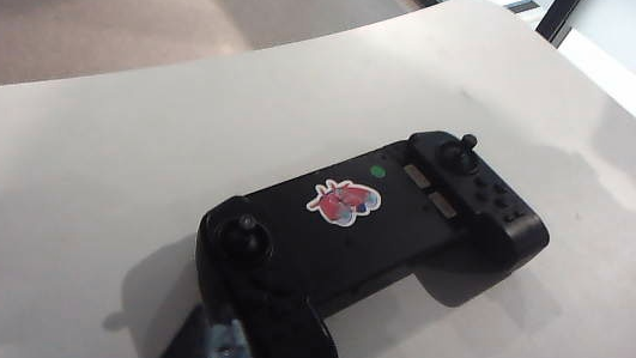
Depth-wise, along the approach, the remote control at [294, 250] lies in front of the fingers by 17.1 cm.
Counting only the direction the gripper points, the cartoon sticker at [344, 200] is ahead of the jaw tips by 21.6 cm.
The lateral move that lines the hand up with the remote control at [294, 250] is 2.5 cm right.
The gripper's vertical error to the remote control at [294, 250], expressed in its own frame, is 14.4 cm down.
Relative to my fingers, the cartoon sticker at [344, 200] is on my right.
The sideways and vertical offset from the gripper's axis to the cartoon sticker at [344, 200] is 6.0 cm right and 14.3 cm down.
